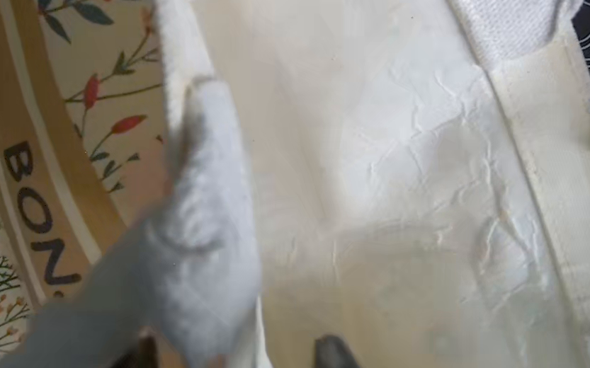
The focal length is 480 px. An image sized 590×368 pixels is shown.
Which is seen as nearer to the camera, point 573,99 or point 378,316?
point 573,99

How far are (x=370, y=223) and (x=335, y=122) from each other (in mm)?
61

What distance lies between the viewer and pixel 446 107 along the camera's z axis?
212 mm

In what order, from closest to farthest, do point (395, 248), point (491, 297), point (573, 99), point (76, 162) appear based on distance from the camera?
point (76, 162), point (573, 99), point (491, 297), point (395, 248)

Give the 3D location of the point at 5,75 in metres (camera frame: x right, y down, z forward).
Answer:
(-0.105, -0.036, 0.158)

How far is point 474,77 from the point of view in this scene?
7.84 inches

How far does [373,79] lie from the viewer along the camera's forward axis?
215 millimetres

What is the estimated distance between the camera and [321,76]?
0.23 metres

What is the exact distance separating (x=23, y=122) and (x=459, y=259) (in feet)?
0.67

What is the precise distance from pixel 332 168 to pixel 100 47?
0.17 m

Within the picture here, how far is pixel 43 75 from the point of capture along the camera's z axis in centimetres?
13.8

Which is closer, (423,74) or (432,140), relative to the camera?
(423,74)

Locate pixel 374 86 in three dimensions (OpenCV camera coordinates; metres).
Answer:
(0.035, -0.043, 0.218)

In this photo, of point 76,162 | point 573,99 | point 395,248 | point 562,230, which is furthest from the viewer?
point 395,248

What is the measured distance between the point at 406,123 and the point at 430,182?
33 mm

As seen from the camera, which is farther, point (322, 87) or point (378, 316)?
point (378, 316)

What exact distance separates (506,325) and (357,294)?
0.247 ft

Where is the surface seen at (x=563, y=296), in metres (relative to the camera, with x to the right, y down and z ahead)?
(0.115, 0.043, 0.233)

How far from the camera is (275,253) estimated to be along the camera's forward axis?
0.30 metres

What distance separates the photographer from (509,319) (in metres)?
0.24

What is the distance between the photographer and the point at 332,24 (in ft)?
0.67

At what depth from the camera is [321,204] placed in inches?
11.06
